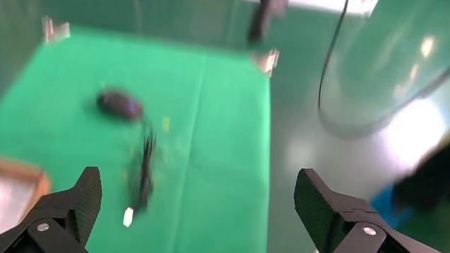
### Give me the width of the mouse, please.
5.2 cm

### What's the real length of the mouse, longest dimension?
10.0 cm

